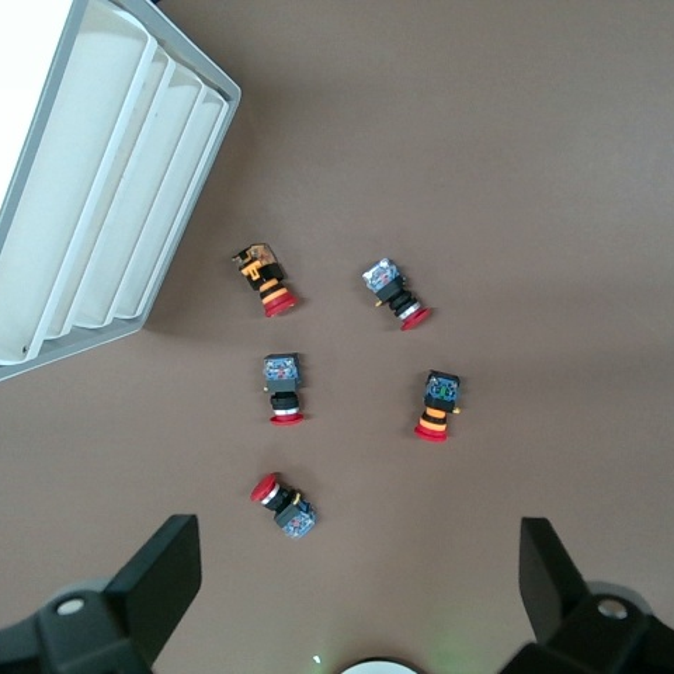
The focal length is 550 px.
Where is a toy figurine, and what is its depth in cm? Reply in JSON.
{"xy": [384, 280], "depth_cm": 58.3}
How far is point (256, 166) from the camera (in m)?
0.580
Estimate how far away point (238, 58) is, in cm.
56.1
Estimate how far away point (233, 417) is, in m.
0.632
